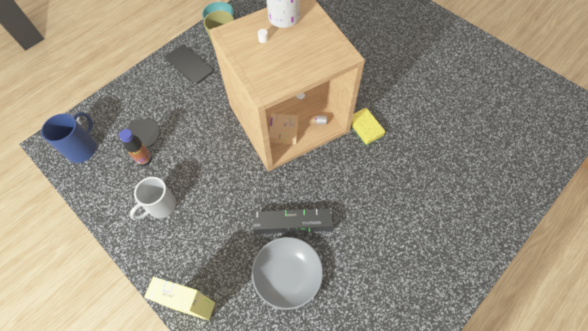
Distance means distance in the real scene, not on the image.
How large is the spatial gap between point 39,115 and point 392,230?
6.550 feet

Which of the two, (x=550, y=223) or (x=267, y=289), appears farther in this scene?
(x=550, y=223)

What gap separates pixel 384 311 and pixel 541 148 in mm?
631

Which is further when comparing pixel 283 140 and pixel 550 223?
pixel 550 223

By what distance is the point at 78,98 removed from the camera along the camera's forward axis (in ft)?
6.967

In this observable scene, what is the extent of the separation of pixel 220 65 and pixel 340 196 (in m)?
0.450

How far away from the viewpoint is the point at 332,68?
82.7 centimetres

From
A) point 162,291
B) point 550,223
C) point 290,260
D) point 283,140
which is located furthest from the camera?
point 550,223

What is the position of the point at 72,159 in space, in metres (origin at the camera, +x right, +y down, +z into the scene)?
(-0.598, -0.015, 1.048)

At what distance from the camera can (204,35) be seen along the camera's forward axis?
1271 millimetres

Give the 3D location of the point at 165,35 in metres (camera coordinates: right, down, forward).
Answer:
(-0.772, -0.776, 2.323)

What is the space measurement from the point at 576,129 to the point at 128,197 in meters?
1.244

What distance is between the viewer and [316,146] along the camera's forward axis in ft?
3.497

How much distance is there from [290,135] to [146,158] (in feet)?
1.275

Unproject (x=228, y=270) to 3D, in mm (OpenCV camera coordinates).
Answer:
(-156, 250, 927)

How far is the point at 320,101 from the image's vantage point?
1.127 metres

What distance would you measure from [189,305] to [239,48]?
0.542 metres

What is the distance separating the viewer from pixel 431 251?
0.940 meters

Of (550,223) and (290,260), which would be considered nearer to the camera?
(290,260)

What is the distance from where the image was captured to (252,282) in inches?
34.59

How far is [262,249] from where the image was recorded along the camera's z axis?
91.2 centimetres

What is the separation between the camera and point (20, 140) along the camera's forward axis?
79.02 inches

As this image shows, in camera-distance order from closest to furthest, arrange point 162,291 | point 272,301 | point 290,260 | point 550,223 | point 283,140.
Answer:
point 162,291 < point 272,301 < point 290,260 < point 283,140 < point 550,223
